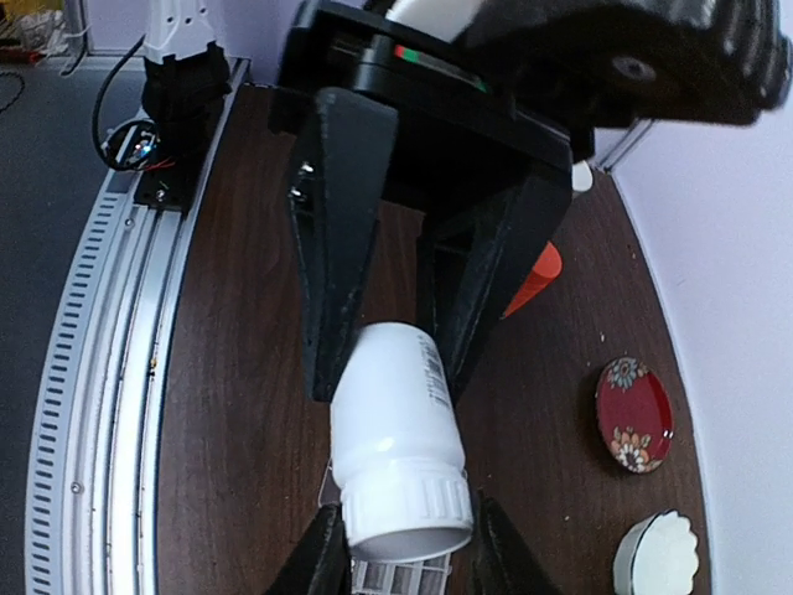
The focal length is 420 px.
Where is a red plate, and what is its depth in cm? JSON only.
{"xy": [635, 409], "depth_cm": 48.8}
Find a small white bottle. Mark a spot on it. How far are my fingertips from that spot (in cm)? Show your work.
Where the fingertips would meet: pixel (409, 519), depth ≈ 9.2 cm
Small white bottle: pixel (398, 455), depth ≈ 8.5 cm
Ahead = object depth − fingertip depth = 8.5 − 9.2 = -0.7 cm
Right of the fingertips ≈ -0.3 cm
Down from the fingertips ≈ -2.0 cm
Distance = √(ahead² + right² + down²) = √((-0.7)² + (-0.3)² + (-2.0)²) = 2.1 cm
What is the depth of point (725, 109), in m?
0.045
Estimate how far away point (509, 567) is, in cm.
6.2
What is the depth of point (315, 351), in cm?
10.2
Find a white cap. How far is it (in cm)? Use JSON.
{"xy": [405, 508], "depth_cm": 7.6}
